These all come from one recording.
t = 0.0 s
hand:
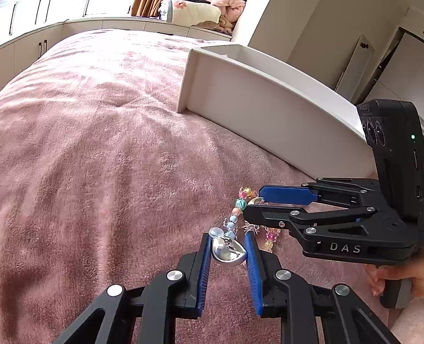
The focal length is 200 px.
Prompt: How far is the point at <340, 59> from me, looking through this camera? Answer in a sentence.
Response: The point at <340, 59> is at a depth of 1.471 m.

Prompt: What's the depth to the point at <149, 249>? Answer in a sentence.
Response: The camera depth at the point at <149, 249> is 0.127 m.

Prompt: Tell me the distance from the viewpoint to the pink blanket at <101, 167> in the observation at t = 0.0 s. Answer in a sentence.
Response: The pink blanket at <101, 167> in the observation at t = 0.0 s is at a depth of 0.157 m.

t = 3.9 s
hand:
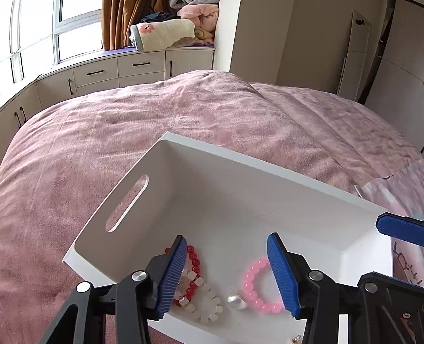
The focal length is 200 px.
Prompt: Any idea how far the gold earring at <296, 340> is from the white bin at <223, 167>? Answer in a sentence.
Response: The white bin at <223, 167> lies at a distance from the gold earring at <296, 340> of about 0.224 m.

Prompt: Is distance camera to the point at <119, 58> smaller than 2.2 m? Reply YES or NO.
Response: YES

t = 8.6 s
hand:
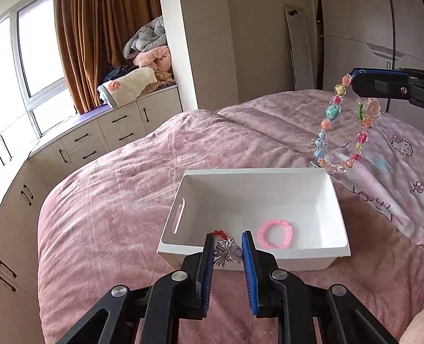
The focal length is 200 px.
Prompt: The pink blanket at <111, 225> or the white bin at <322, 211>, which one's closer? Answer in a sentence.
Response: Of the white bin at <322, 211> and the pink blanket at <111, 225>, the camera is closer to the white bin.

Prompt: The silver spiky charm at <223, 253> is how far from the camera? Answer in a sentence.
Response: The distance between the lens and the silver spiky charm at <223, 253> is 0.114 m.

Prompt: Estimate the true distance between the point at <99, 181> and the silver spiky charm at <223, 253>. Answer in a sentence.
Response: The Euclidean distance from the point at <99, 181> to the silver spiky charm at <223, 253> measures 0.599 m.

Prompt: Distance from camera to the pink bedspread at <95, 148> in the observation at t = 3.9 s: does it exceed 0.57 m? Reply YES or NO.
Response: NO

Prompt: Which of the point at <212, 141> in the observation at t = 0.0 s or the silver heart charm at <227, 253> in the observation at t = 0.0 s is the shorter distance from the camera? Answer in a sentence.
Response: Of the point at <212, 141> in the observation at t = 0.0 s and the silver heart charm at <227, 253> in the observation at t = 0.0 s, the camera is closer to the silver heart charm at <227, 253> in the observation at t = 0.0 s.

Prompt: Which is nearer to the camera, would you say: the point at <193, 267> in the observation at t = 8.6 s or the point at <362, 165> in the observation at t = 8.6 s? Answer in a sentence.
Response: For the point at <193, 267> in the observation at t = 8.6 s versus the point at <362, 165> in the observation at t = 8.6 s, closer to the camera is the point at <193, 267> in the observation at t = 8.6 s.

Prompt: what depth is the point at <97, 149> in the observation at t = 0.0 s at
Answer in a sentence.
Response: Relative to the camera, the point at <97, 149> in the observation at t = 0.0 s sits at a depth of 0.168 m.

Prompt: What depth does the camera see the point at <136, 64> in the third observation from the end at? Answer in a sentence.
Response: The camera is separated from the point at <136, 64> in the third observation from the end by 0.337 m.

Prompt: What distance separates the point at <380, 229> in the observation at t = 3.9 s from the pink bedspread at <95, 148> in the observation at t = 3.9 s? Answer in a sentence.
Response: The distance from the point at <380, 229> in the observation at t = 3.9 s to the pink bedspread at <95, 148> in the observation at t = 3.9 s is 0.445 m.

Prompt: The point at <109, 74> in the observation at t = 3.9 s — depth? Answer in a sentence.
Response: The z-distance from the camera to the point at <109, 74> in the observation at t = 3.9 s is 1.180 m.

